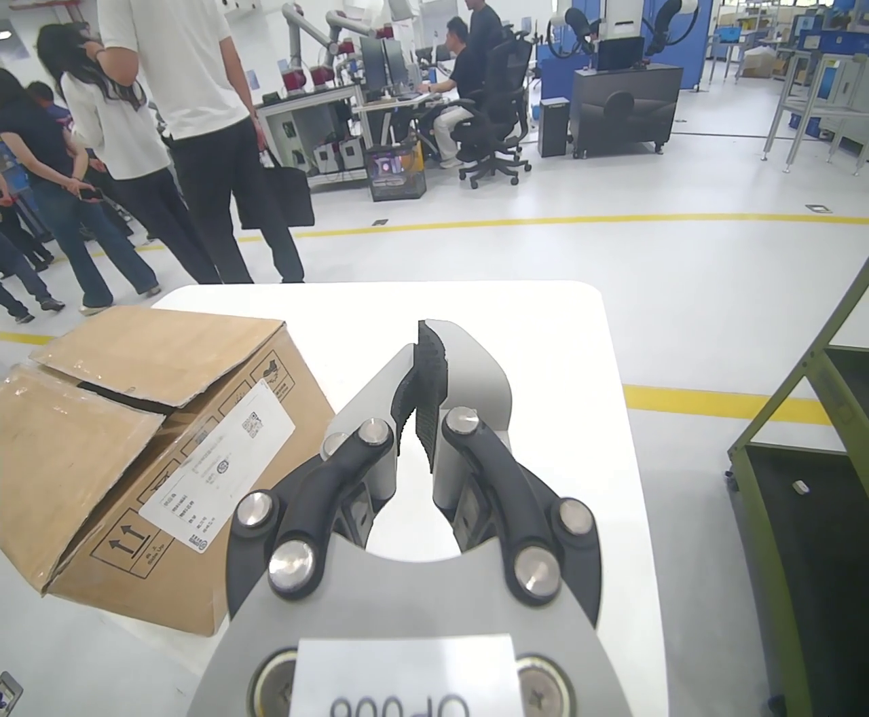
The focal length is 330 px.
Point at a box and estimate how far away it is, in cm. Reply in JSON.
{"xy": [116, 404], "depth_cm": 26.0}
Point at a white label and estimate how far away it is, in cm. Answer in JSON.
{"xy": [191, 506], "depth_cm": 24.4}
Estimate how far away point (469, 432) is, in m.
0.083
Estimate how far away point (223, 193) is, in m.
1.347
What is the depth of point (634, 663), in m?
0.210
